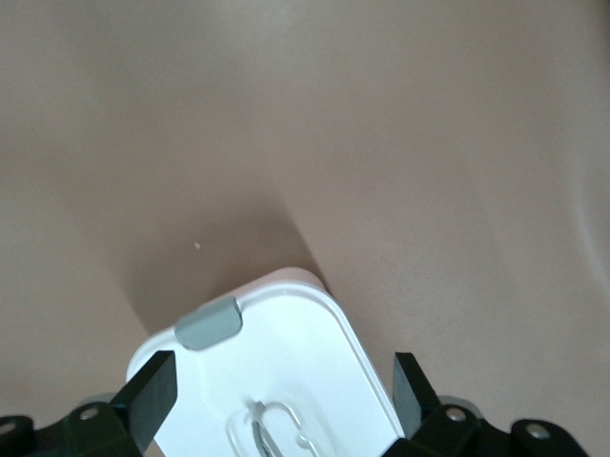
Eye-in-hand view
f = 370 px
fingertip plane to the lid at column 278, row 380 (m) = 0.192
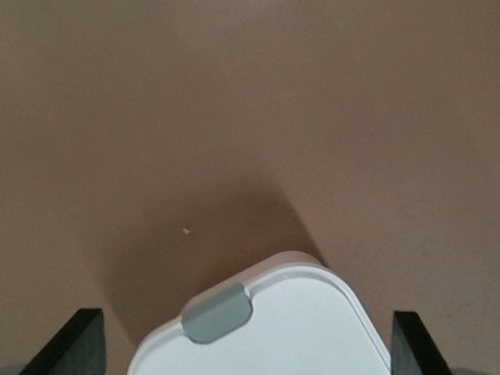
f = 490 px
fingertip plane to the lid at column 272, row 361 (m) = 0.279
